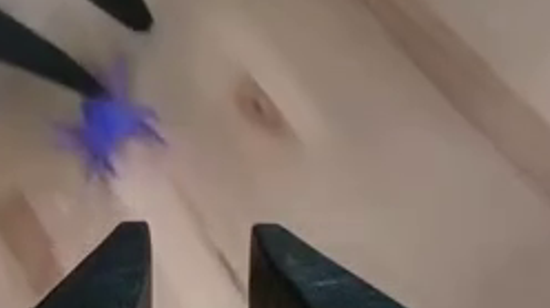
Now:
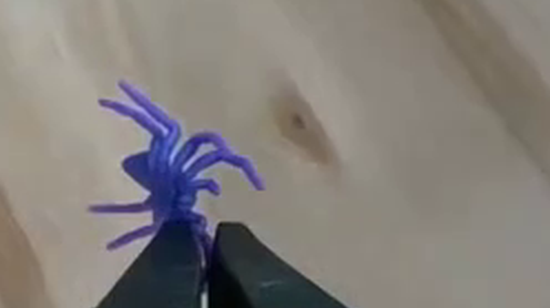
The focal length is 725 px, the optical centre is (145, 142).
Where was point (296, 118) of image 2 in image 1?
[255, 104]
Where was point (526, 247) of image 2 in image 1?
[459, 187]
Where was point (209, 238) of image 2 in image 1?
on the gripper
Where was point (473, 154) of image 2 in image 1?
[408, 114]
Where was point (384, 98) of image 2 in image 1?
[329, 78]
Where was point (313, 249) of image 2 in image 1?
[277, 211]
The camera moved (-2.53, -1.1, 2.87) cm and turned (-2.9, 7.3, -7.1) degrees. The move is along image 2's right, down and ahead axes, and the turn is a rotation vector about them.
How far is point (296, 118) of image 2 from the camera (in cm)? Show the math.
Match in image 1: (255, 104)
Lens distortion: small
Without the rotation = (255, 104) rotated by (2.9, -7.3, 7.1) degrees = (168, 76)
Shift in x = 168 − 296 = -128 px
Pixels from centre = 168 − 145 = 23 px
Depth = (focal length × move right − pixels from centre × move ahead) ÷ shift = (725 × (-2.53) − 23 × 2.87) ÷ (-128) = (-1834.25 − 66.01) ÷ (-128) = -1900.26 ÷ (-128) = 14.8 cm
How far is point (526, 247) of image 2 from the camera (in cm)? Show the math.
Match in image 1: (459, 187)
Lens distortion: small
Without the rotation = (459, 187) rotated by (2.9, -7.3, 7.1) degrees = (349, 180)
Shift in x = 349 − 526 = -177 px
Pixels from centre = 349 − 145 = 204 px
Depth = (focal length × move right − pixels from centre × move ahead) ÷ shift = (725 × (-2.53) − 204 × 2.87) ÷ (-177) = (-1834.25 − 585.48) ÷ (-177) = -2419.73 ÷ (-177) = 13.7 cm
